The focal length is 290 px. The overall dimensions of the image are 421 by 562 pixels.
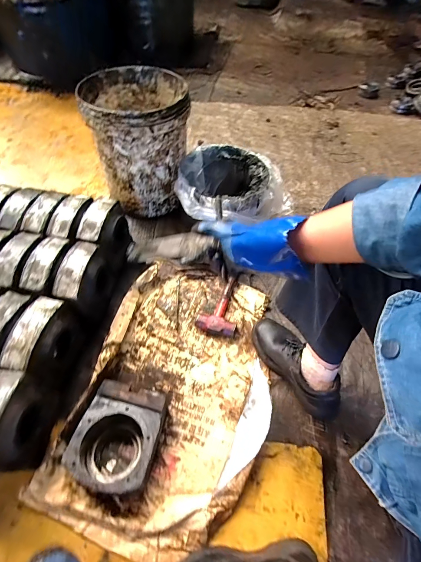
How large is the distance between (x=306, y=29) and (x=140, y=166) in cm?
151.1

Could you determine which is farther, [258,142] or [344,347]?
[258,142]

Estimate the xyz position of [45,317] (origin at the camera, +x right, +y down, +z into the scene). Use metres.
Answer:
(-0.340, 0.076, 0.589)

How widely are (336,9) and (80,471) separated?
2.38m

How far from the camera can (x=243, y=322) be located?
788 millimetres

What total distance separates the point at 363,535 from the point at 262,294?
1.811 ft

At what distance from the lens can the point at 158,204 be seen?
0.92m

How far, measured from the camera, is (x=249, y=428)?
0.64m

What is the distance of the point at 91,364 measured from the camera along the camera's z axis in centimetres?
71.8

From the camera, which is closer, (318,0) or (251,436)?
(251,436)

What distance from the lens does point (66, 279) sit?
642 mm

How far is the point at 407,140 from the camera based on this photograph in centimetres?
120.1

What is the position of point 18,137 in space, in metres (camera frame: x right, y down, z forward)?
(-0.770, -0.574, 1.147)

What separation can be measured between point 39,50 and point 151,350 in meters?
1.45

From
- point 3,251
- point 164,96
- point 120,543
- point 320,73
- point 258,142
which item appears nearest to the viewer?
point 120,543

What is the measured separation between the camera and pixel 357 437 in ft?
2.12

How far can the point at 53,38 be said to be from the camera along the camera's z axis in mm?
1232

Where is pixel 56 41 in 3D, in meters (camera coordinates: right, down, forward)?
(-0.669, -1.042, 1.243)

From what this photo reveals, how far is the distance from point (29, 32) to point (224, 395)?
5.344 ft

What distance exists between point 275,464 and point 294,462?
0.04 metres

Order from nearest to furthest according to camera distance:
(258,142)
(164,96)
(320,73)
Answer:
(164,96) < (258,142) < (320,73)

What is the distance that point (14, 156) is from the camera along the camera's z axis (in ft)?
3.59

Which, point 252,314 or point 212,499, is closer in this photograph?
point 212,499
